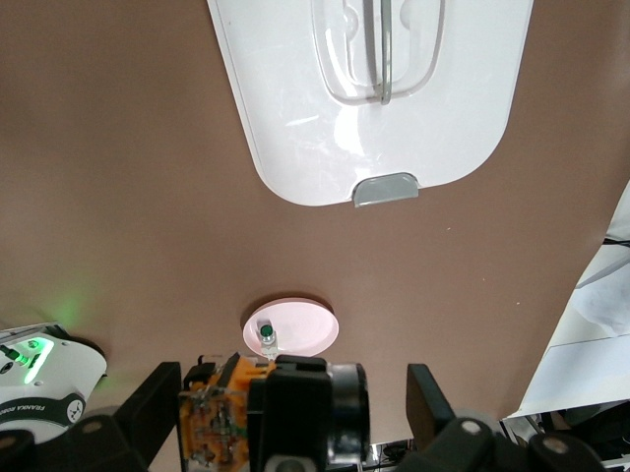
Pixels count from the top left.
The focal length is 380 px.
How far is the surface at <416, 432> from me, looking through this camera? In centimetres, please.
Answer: ~13.5 cm
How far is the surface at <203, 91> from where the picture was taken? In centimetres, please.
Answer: ~44.3 cm
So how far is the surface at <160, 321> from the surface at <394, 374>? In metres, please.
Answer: ~0.543 m
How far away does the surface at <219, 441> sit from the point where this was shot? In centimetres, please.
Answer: ~12.9 cm
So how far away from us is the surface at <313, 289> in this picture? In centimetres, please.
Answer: ~68.5 cm
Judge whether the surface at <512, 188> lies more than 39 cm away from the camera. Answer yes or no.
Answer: Yes
